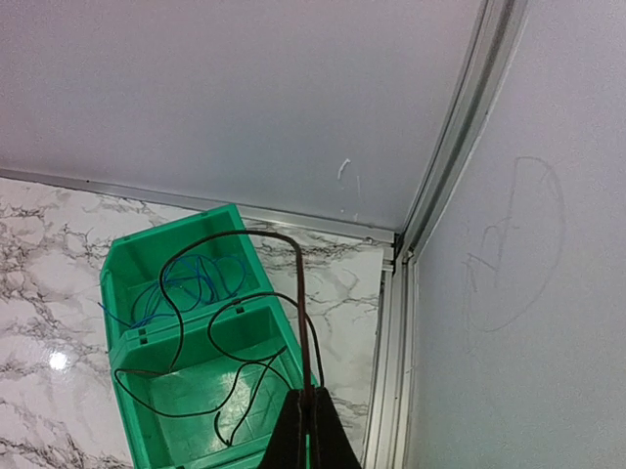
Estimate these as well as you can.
(1) What's the range from the camera to the blue coil at (187,283)?
[a] 257mm [b] 379mm
Solution: [b] 379mm
(2) Say whether pixel (130,90) sits closer to the lens than pixel (468,24) does.
[a] Yes [b] No
Solution: [b] No
(3) Estimate depth: pixel (423,313).
[a] 273mm [b] 394mm
Solution: [b] 394mm
(4) So how far away from us is pixel (542,217) in this picture?
[a] 177mm [b] 268mm
Solution: [a] 177mm
(5) Compute the depth of pixel (86,27) in camera coordinates.
[a] 520mm [b] 290mm
Solution: [b] 290mm
